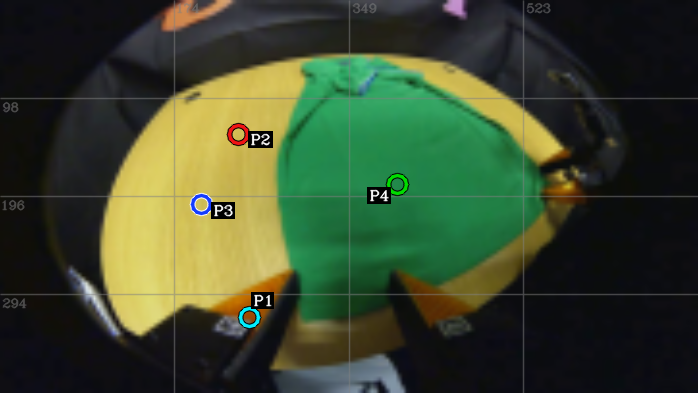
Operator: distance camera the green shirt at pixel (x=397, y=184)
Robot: 0.176 m.
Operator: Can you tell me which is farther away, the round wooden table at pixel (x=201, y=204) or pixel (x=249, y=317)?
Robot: The round wooden table at pixel (x=201, y=204).
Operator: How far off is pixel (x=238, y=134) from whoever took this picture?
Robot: 0.223 m.
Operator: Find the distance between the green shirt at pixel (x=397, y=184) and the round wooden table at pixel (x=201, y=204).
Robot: 0.200 m.
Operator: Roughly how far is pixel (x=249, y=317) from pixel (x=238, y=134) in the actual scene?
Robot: 0.243 m.
